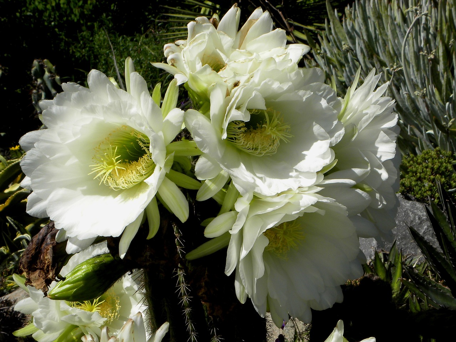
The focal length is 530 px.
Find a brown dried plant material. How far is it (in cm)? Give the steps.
Location: (42, 259)
Endpoints: (36, 288), (51, 221)
Size in the image = √((51 − 36)² + (288 − 221)²) = 69 px
True size ≈ 6.9 cm
Distance from the camera = focal length × true size ÷ size in the image = 530 × 6.9 ÷ 69 = 53.0 cm
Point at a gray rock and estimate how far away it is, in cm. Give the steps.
Location: (402, 230)
Endpoints: (366, 255), (426, 216)
Size in the image = √((426 − 366)² + (255 − 216)²) = 72 px
True size ≈ 18.7 cm
Distance from the camera = focal length × true size ÷ size in the image = 530 × 18.7 ÷ 72 = 137.7 cm
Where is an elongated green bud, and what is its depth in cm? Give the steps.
Location: (89, 279)
Endpoints: (51, 298), (123, 262)
Size in the image = √((123 − 51)² + (298 − 262)²) = 80 px
True size ≈ 8.0 cm
Distance from the camera = focal length × true size ÷ size in the image = 530 × 8.0 ÷ 80 = 53.0 cm
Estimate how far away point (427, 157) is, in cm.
136.2
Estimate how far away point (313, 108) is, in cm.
51.6
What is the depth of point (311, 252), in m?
0.548
